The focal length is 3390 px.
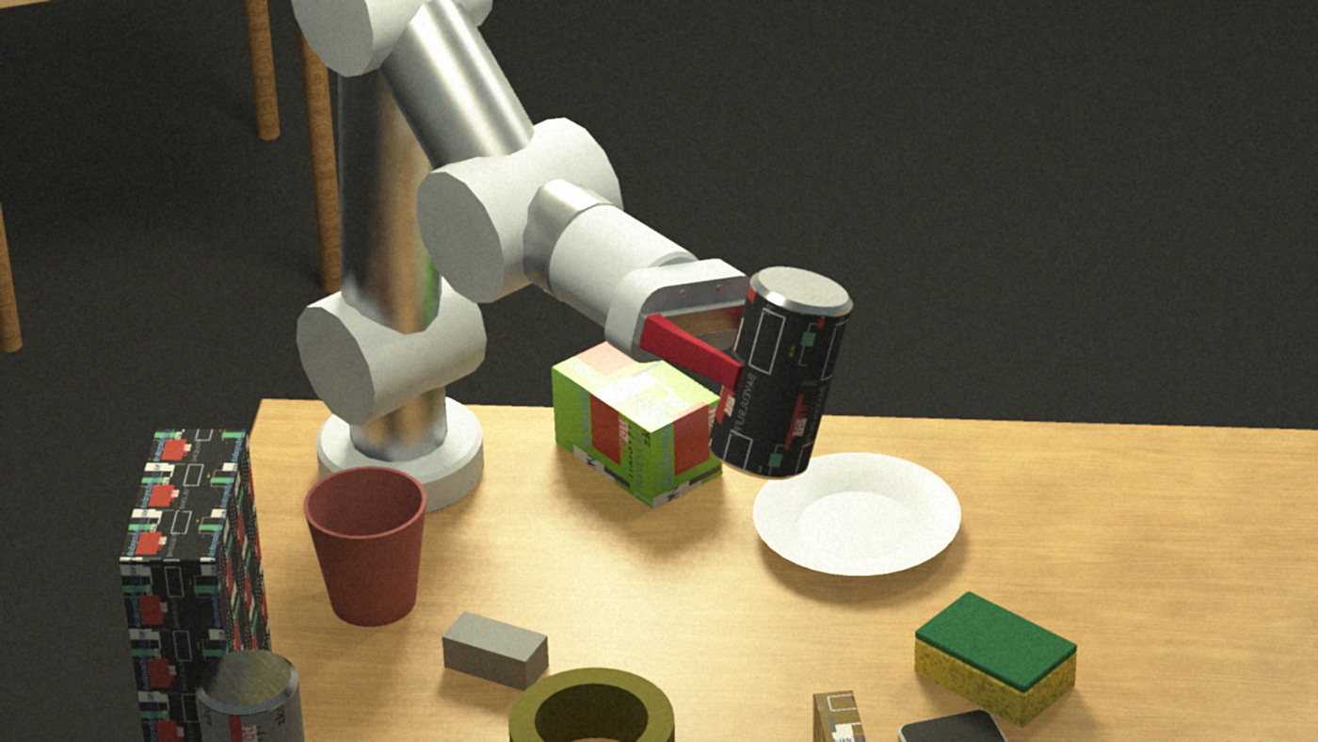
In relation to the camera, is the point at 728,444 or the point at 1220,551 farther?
the point at 1220,551

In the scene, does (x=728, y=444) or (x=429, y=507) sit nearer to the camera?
(x=728, y=444)

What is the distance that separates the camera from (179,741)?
2.25m

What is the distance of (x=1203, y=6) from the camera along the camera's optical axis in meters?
4.49

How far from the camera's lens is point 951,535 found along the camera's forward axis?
2465 millimetres

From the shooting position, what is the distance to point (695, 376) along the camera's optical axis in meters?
3.79

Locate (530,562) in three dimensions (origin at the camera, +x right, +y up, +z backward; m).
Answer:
(-0.094, -0.140, -2.476)

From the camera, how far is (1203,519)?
8.206 ft

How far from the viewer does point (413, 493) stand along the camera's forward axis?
7.926 ft

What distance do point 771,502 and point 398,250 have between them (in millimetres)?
339

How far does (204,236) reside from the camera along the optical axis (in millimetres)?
4062

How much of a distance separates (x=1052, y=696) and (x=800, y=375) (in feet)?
1.17

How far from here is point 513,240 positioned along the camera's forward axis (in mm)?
2240

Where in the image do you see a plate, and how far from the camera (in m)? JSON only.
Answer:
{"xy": [858, 514], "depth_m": 2.509}

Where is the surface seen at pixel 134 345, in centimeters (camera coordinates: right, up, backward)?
(-60.0, 3.0, -386.8)

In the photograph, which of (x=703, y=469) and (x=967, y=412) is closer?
(x=703, y=469)

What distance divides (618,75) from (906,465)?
1900mm

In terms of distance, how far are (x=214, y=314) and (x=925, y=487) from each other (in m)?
1.58
